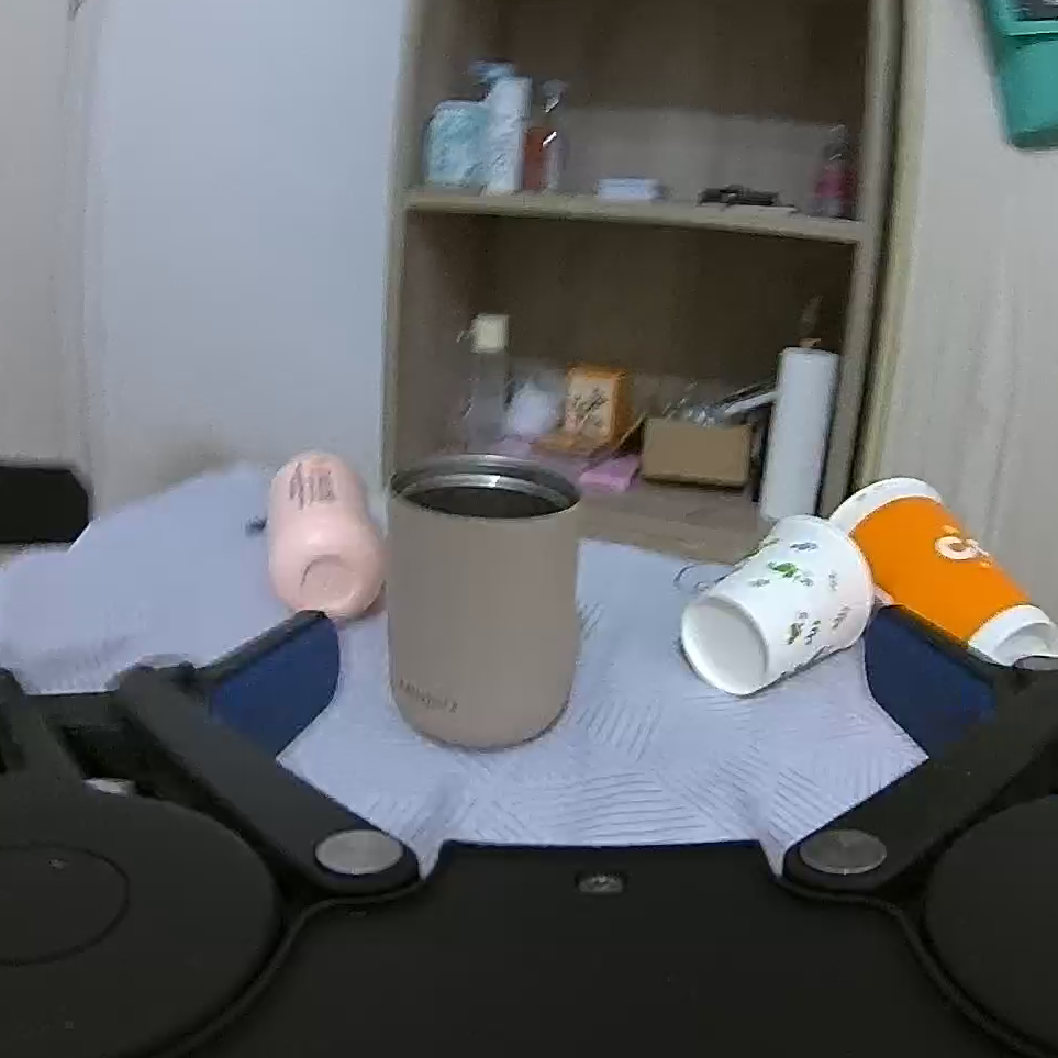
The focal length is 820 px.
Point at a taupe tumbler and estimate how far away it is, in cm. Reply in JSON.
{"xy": [485, 534], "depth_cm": 28.3}
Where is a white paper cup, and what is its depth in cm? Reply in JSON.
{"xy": [795, 599], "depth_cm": 36.6}
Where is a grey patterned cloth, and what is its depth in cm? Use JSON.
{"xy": [649, 757], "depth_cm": 32.0}
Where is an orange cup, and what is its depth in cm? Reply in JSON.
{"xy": [917, 549], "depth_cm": 39.9}
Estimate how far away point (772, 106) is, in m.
0.97
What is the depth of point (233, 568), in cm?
44.3
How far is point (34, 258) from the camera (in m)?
1.22
